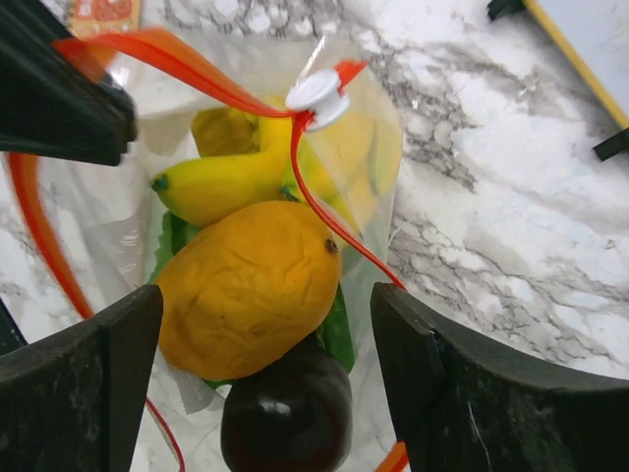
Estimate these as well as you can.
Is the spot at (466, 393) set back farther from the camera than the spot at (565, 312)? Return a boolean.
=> false
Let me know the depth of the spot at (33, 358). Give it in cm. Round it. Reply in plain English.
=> Estimated at 8 cm.
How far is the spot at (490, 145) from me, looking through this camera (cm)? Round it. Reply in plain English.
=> The camera is 36 cm from the spot at (490, 145).
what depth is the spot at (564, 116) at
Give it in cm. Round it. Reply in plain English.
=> About 35 cm from the camera.
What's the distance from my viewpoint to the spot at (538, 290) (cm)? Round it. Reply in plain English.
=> Looks like 33 cm.
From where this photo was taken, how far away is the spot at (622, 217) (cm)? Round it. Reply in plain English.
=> That's 33 cm.
